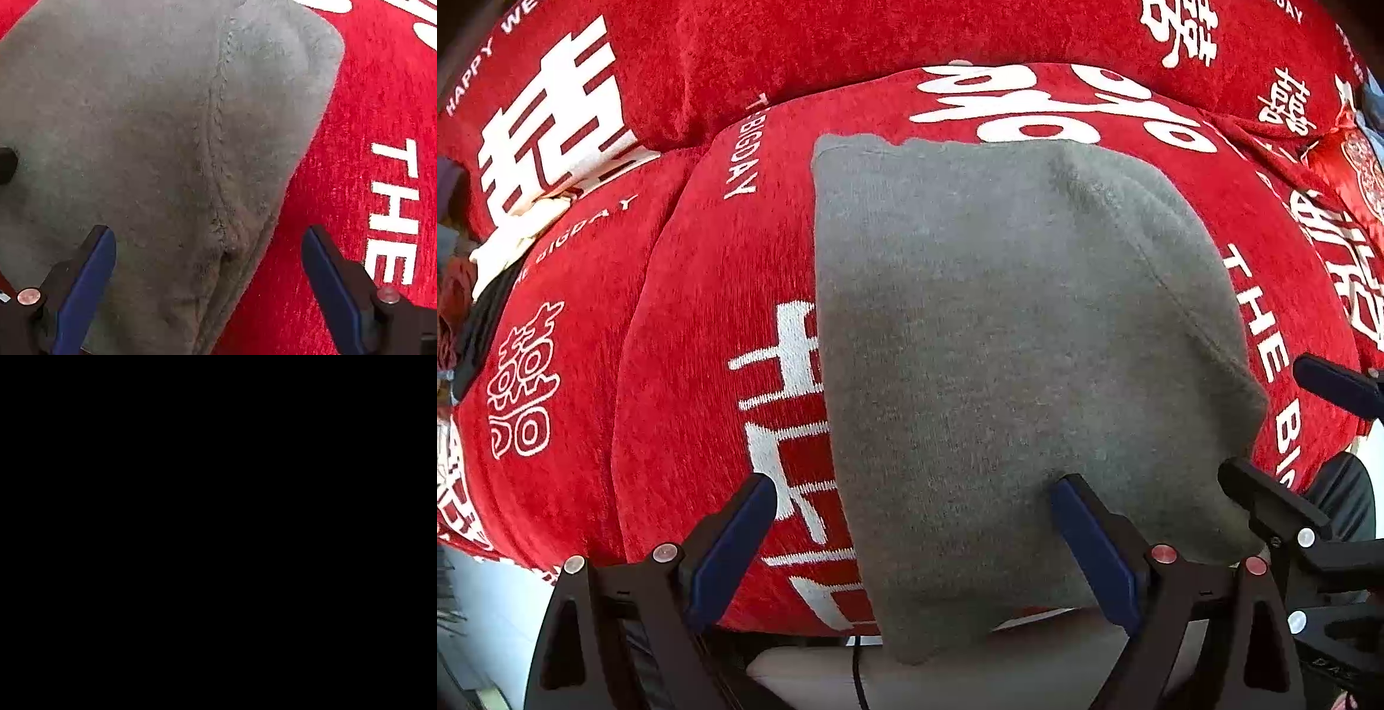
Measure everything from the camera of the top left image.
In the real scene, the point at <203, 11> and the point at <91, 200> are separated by 14 cm, point to point.
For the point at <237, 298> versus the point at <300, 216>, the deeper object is the point at <300, 216>.
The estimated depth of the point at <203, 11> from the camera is 20 cm.
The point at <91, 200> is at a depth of 14 cm.
